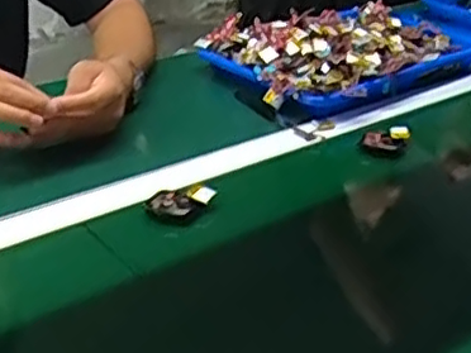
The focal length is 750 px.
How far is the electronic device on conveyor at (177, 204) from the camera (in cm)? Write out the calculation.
Endpoints: (145, 207), (217, 193)
Real size ~ 6.6 cm
Size in pixels = sqrt((217 - 145)**2 + (207 - 193)**2) = 73 px
Distance from the camera = focal length * real size / size in pixels = 750 * 6.6 / 73 = 67.8 cm
